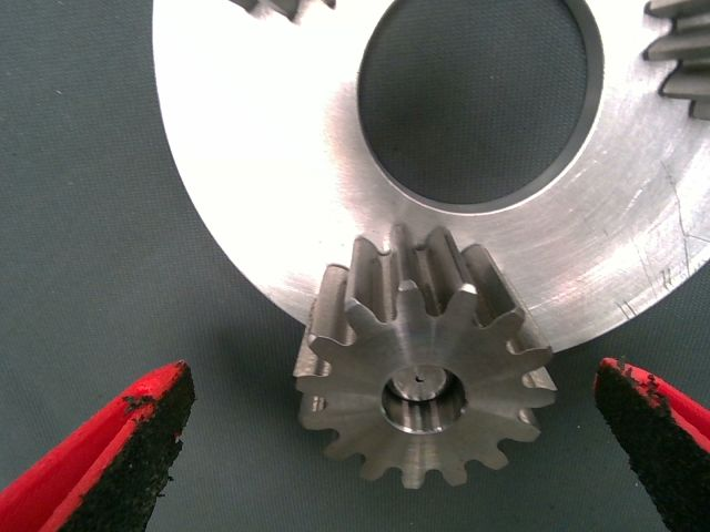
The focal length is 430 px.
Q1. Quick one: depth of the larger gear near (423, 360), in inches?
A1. 3.1 in

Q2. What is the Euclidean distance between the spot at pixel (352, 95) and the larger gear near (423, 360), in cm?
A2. 5.5 cm

